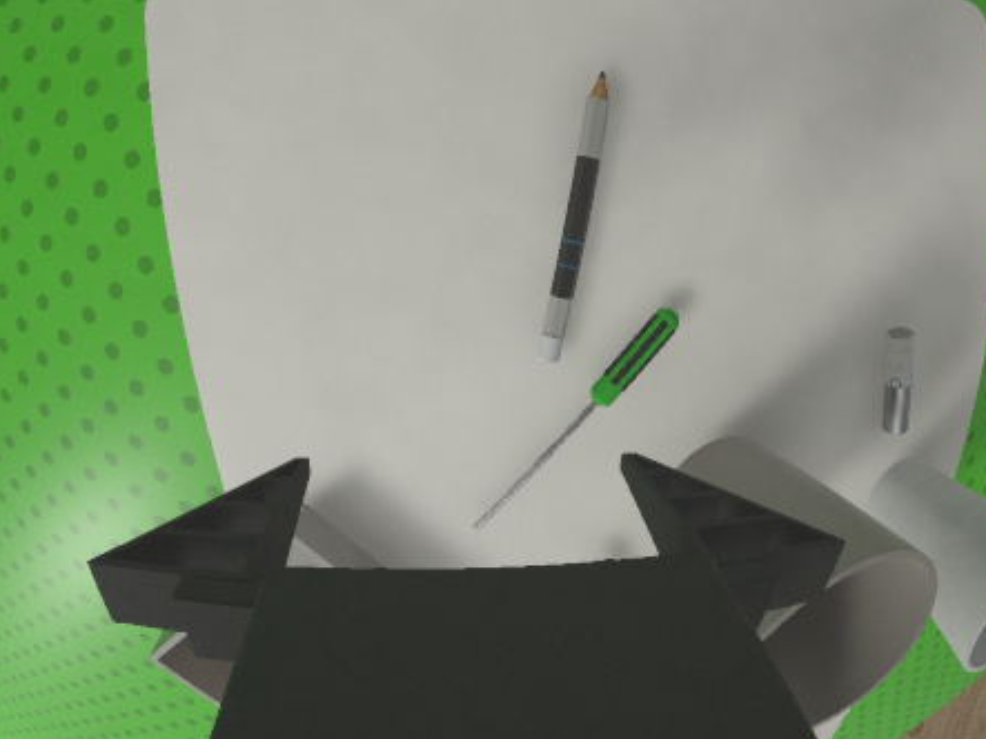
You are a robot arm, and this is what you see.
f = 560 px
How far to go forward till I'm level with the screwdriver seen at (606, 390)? 6.5 centimetres
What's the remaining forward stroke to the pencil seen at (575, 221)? 6.9 centimetres
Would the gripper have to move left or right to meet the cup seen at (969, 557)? Right
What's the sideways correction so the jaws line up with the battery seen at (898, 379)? 20.6 centimetres right
